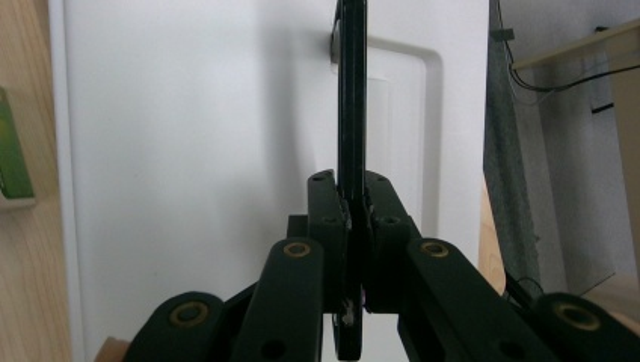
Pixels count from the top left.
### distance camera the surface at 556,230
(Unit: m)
1.46 meters

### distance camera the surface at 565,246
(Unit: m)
1.49 meters

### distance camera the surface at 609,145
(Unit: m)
1.64 meters

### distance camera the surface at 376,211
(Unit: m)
0.08 meters

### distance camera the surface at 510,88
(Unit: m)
1.36 meters

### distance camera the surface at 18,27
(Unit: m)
0.23 meters

